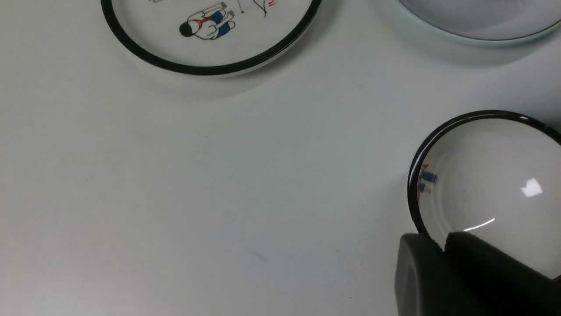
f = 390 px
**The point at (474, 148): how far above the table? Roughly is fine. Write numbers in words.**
two centimetres

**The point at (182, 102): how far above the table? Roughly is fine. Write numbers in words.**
zero centimetres

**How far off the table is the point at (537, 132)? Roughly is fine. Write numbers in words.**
five centimetres

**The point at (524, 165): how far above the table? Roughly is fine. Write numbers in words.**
two centimetres

